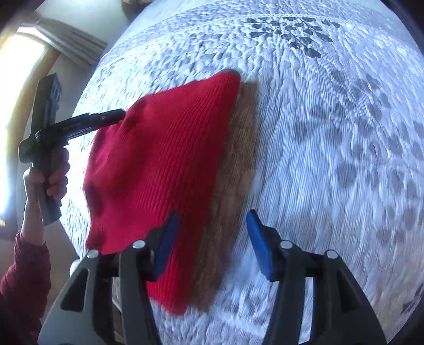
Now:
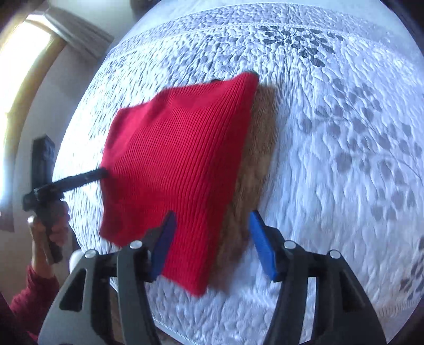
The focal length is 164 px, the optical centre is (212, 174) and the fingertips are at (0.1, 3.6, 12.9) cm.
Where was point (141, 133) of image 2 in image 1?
[121, 144]
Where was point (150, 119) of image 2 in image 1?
[130, 129]
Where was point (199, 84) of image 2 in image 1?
[178, 88]
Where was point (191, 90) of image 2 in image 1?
[170, 96]
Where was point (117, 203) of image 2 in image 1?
[101, 218]
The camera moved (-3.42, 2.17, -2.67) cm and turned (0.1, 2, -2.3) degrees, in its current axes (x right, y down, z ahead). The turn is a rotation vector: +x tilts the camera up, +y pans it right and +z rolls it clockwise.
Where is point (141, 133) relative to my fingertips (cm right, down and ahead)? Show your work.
Match in image 1: (121, 144)
Lens distortion: too large to triangulate
Estimated depth ~ 23.0 cm
Right of the camera ~ -11.0 cm
Down from the camera ~ -6.4 cm
Offset = (right, down, depth) - fingertips = (-11.0, -6.4, 23.0) - (0.1, 3.6, 12.9) = (-11.1, -10.0, 10.1) cm
Between the fingers? no
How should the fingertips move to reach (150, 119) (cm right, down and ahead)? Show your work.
Match in image 1: (130, 129)
Lens distortion: too large to triangulate
Estimated depth ~ 23.9 cm
Right of the camera ~ -10.1 cm
Down from the camera ~ -8.9 cm
Offset = (right, down, depth) - fingertips = (-10.1, -8.9, 23.9) - (0.1, 3.6, 12.9) = (-10.2, -12.5, 11.0) cm
Between the fingers? no
